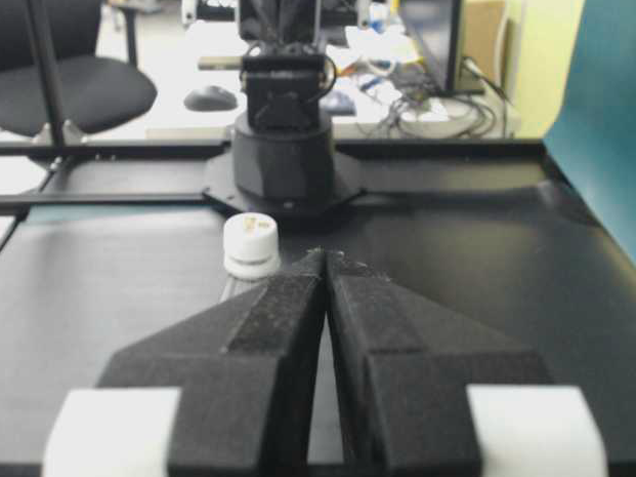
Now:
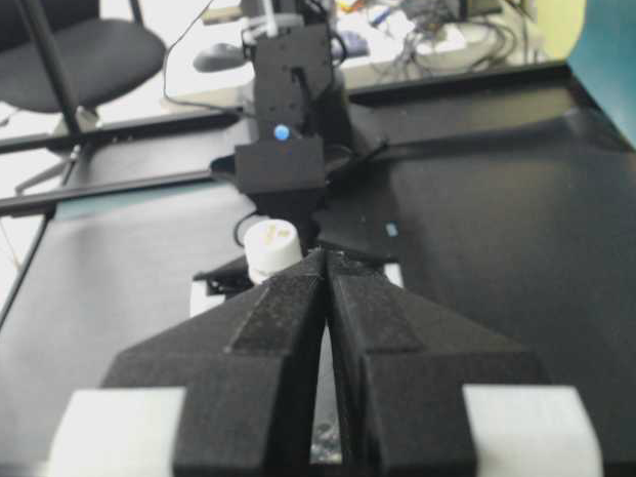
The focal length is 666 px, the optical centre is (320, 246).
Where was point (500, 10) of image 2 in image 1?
[483, 92]
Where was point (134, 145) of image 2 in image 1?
[116, 164]
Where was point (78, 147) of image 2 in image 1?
[59, 159]
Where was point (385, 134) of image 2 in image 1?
[365, 182]
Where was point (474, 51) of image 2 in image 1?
[456, 124]
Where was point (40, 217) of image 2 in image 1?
[11, 219]
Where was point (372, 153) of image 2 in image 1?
[351, 197]
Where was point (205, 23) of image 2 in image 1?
[200, 68]
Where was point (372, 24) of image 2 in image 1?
[361, 88]
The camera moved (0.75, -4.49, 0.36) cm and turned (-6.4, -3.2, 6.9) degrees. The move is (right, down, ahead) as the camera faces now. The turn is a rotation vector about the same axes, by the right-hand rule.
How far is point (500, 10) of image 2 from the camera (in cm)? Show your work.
Same point in image 1: (483, 92)
Lens distortion: small
Corrected for the turn = (483, 92) rotated by (6.4, 3.2, -6.9) degrees = (504, -14)
Disparity in y = -14 − 10 = -24 px
Pixels from centre = -14 − 246 = -260 px
Depth = (focal length × move down − pixels from centre × move ahead) / disparity = (666 × (-4.49) − (-260) × 0.36) / (-24) = (-2990.34 − (-93.6)) / (-24) = -2896.74 / (-24) = 120.7 cm
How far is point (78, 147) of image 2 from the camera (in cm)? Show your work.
Same point in image 1: (59, 159)
Lens distortion: small
Corrected for the turn = (59, 159) rotated by (6.4, 3.2, -6.9) degrees = (84, 115)
Disparity in y = 115 − 147 = -32 px
Pixels from centre = 115 − 246 = -131 px
Depth = (focal length × move down − pixels from centre × move ahead) / disparity = (666 × (-4.49) − (-131) × 0.36) / (-32) = (-2990.34 − (-47.16)) / (-32) = -2943.18 / (-32) = 92.0 cm
